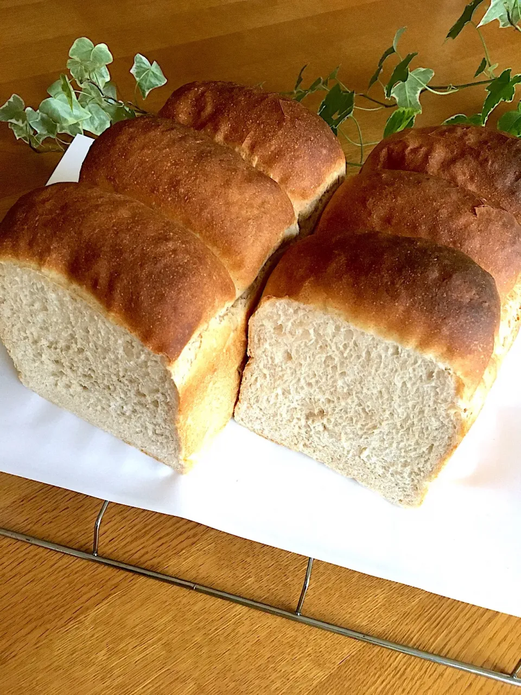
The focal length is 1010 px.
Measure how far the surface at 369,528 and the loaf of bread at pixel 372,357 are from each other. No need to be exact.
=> approximately 10 cm
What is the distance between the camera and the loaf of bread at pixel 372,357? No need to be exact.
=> approximately 53 cm
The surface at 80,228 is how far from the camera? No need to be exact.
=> approximately 53 cm
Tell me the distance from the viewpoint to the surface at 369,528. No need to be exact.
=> approximately 56 cm
